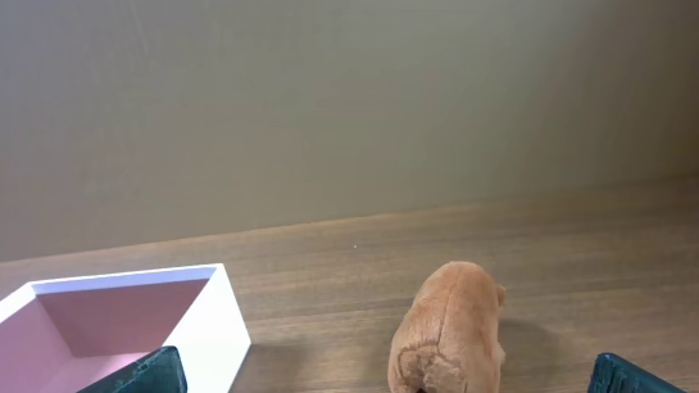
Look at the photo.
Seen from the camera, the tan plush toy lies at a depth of 11 inches.
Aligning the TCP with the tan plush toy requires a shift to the right.
